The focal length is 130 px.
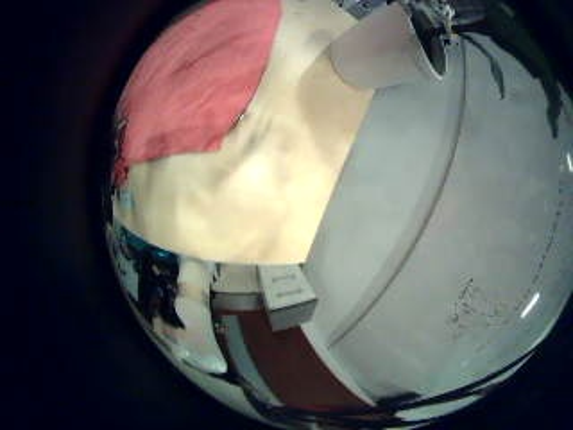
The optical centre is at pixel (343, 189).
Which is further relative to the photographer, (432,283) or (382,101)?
(382,101)

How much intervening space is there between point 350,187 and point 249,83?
84.3cm

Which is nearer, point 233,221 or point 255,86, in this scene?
point 255,86

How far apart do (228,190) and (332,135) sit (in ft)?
0.871

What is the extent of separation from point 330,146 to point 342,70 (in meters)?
0.183

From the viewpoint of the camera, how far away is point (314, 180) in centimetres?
33.1

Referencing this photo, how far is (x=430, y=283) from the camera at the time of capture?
473mm

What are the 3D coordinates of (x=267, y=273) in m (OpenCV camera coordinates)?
(-0.646, 0.714, 0.929)

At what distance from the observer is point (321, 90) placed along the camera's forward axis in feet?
0.853

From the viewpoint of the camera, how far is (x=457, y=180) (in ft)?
1.607

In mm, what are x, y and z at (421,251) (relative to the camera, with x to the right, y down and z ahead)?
(371, 297, 547)

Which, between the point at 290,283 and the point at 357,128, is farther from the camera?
the point at 290,283

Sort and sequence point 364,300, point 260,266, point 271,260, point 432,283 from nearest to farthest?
point 271,260
point 432,283
point 364,300
point 260,266

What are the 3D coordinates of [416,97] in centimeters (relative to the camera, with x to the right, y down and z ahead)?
(45.9, -57.9, 67.8)

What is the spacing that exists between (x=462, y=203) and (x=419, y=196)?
20.9cm

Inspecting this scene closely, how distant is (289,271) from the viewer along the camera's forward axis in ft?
3.362

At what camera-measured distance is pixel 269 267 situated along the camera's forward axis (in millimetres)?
984

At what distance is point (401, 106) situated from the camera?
2.455 ft

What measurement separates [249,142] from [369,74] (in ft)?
0.904

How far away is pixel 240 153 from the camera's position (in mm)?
214

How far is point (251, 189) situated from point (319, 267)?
105.8 cm

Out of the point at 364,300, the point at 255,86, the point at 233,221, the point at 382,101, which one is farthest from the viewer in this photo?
the point at 382,101

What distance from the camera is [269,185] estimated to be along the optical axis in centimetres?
27.0
